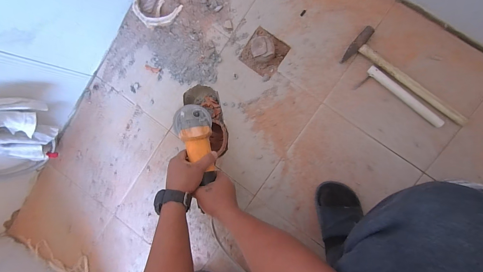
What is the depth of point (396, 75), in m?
0.534
